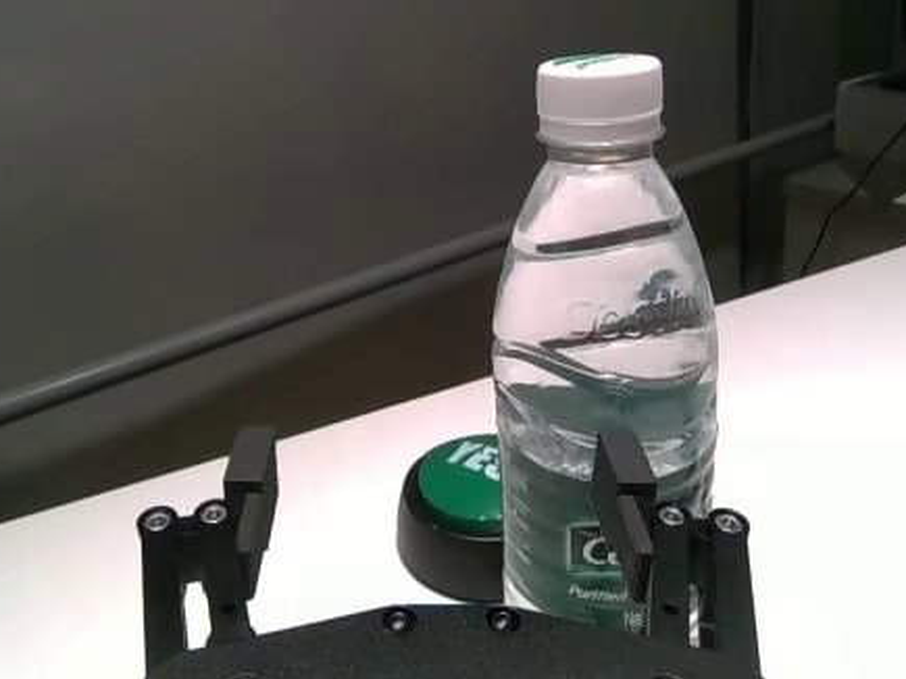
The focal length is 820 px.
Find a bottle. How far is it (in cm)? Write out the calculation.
Position in the image: (605, 344)
Opposite edges: (494, 342), (715, 342)
Size in the image = 715 − 494 = 221 px
Real size ≈ 6.0 cm
Distance from the camera = focal length × real size ÷ size in the image = 820 × 6.0 ÷ 221 = 22.3 cm
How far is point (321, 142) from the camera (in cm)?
92.1
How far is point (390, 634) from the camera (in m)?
0.104
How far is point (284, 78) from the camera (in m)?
0.878
